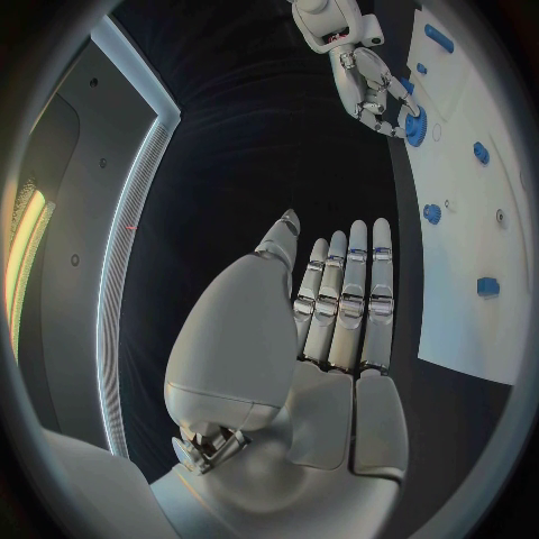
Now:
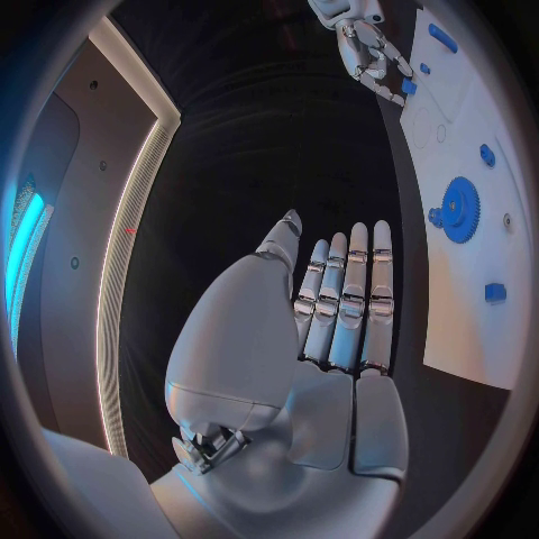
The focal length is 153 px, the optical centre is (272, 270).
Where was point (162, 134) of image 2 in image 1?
[162, 130]
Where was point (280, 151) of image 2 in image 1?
[280, 149]
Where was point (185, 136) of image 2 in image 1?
[185, 133]
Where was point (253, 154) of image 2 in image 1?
[253, 152]
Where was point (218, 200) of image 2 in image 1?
[218, 197]
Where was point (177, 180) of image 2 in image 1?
[178, 177]
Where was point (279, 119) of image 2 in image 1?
[279, 117]
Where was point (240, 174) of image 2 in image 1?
[240, 172]
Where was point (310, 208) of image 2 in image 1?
[309, 206]
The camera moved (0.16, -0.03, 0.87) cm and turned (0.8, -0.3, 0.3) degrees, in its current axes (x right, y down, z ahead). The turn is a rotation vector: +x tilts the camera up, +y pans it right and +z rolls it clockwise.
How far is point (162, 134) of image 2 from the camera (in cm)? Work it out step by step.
Match in image 1: (162, 130)
Lens distortion: too large to triangulate
Estimated depth ≈ 98.8 cm
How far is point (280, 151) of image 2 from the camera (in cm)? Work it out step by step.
Match in image 1: (280, 149)
Lens distortion: too large to triangulate
Estimated depth ≈ 70.4 cm
